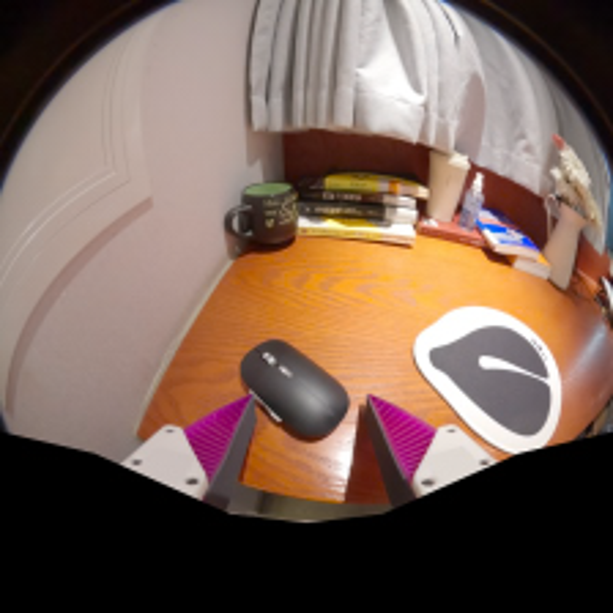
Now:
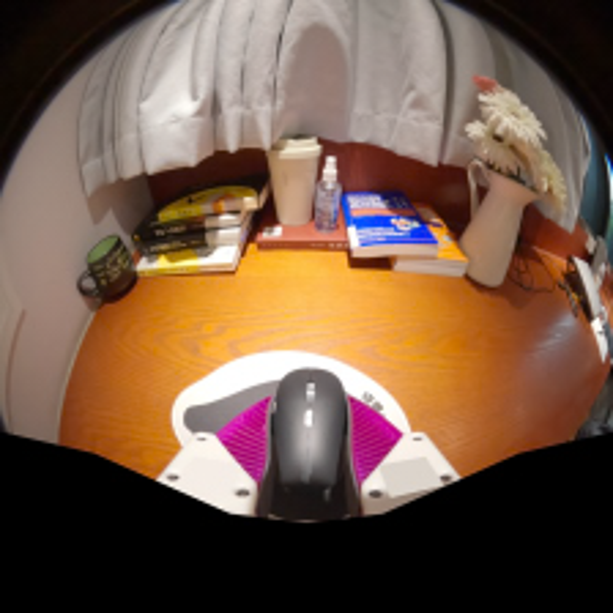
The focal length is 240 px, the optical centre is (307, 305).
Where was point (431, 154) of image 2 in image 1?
[536, 186]
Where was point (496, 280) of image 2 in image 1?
[564, 284]
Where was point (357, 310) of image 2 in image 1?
[506, 288]
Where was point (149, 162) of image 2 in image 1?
[372, 122]
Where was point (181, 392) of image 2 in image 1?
[417, 336]
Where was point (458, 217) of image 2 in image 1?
[532, 238]
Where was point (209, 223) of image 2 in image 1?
[387, 199]
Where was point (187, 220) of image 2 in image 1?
[361, 192]
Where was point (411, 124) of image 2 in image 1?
[525, 163]
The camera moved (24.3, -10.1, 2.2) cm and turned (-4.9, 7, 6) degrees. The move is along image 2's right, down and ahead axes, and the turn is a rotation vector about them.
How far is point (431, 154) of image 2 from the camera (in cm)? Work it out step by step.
Match in image 1: (536, 186)
Lens distortion: too large to triangulate
Depth by eye ≈ 26.5 cm
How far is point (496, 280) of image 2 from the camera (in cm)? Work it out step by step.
Match in image 1: (564, 284)
Lens distortion: too large to triangulate
Depth by eye ≈ 35.1 cm
